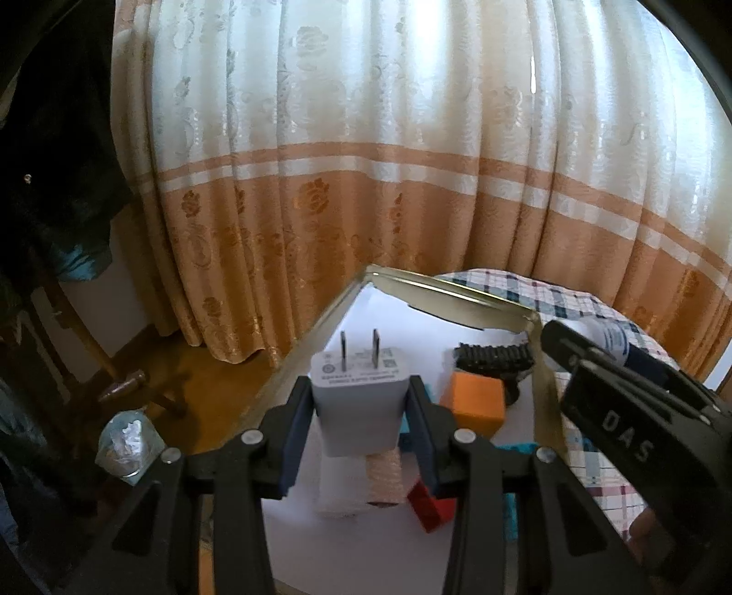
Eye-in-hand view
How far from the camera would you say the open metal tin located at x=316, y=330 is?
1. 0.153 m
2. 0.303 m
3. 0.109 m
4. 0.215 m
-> 4.
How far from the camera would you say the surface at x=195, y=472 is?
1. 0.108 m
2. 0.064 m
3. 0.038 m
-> 2.
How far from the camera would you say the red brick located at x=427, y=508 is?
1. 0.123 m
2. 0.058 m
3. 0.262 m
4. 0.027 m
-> 1.
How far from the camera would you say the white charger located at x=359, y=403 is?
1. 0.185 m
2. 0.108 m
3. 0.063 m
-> 2.
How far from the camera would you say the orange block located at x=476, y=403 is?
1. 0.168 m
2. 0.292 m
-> 1.
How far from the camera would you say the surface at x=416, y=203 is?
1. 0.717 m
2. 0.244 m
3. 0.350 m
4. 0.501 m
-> 4.
